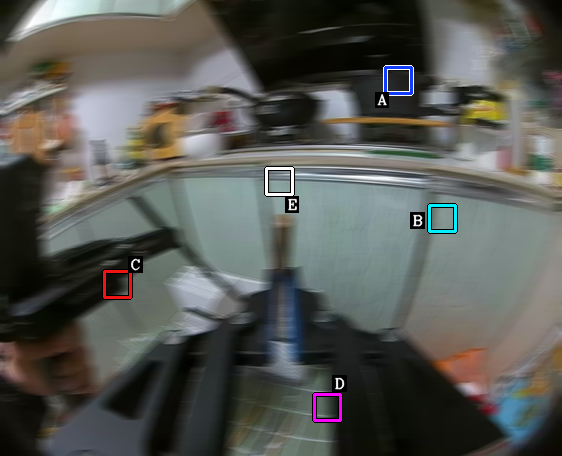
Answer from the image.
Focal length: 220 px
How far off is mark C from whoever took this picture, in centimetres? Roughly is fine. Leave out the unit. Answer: 10
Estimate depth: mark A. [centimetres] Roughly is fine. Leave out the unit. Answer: 48
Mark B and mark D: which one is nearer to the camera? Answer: mark D
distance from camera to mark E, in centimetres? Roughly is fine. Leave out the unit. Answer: 59
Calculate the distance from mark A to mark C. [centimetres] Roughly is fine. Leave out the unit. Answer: 77
